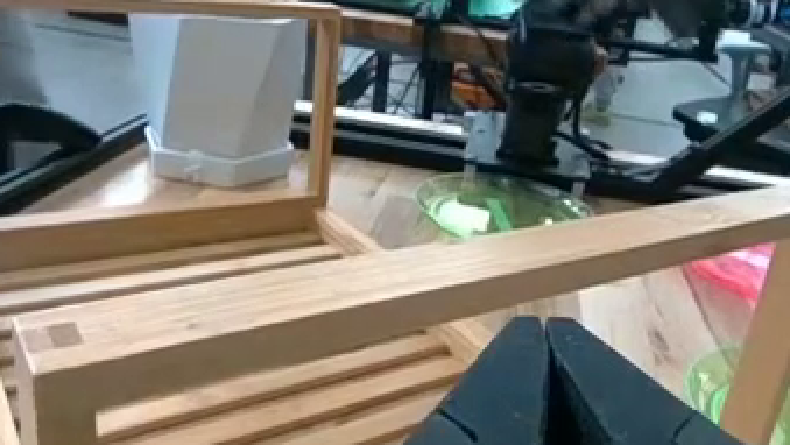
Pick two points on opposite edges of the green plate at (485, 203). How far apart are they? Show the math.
Physical size ~ 16.2 cm
Edges: (420, 206), (586, 206)
Apparent size = 586 - 420 = 166 px
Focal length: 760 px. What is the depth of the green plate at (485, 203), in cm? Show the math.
Distance from the camera = focal length * physical size / apparent size = 760 * 16.2 / 166 = 74.2 cm
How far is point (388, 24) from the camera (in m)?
1.77
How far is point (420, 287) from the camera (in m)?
0.16
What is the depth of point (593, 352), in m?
0.09
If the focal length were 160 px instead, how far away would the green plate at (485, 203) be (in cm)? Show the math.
Distance from the camera = focal length * physical size / apparent size = 160 * 16.2 / 166 = 15.6 cm
